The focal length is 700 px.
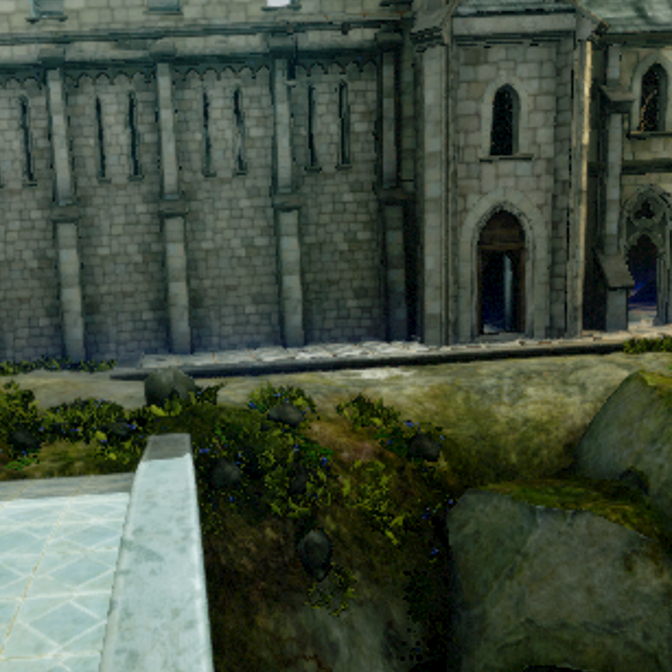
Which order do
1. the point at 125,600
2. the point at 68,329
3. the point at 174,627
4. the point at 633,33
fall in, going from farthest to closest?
the point at 633,33 → the point at 68,329 → the point at 125,600 → the point at 174,627

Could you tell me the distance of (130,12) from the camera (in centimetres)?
2007

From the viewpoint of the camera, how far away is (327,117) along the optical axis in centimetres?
2199

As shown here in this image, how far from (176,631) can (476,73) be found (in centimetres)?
1904

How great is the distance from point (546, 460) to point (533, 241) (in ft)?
28.3

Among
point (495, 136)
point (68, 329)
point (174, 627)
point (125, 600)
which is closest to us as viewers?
point (174, 627)

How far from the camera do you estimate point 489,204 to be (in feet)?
69.3

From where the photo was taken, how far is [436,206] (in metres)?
20.4

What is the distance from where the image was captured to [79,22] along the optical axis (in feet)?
64.8

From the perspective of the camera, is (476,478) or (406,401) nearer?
(476,478)

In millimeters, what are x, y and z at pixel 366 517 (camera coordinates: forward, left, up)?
(12547, -454, -3228)

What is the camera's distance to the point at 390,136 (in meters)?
22.2

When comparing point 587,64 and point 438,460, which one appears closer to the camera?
point 438,460

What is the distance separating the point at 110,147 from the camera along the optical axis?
20553mm

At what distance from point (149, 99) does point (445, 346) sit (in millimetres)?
11341

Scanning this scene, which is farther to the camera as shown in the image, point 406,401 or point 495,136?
point 495,136

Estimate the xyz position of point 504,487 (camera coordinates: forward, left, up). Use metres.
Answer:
(13.08, -2.85, -2.71)

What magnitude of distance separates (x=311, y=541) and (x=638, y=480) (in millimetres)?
5362

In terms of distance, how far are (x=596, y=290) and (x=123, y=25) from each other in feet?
52.8

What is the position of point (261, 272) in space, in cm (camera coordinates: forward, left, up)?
(2186, 244, 195)

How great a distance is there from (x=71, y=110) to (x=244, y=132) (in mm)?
5232

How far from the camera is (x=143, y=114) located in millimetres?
20670

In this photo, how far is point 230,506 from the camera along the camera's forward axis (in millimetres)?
11987
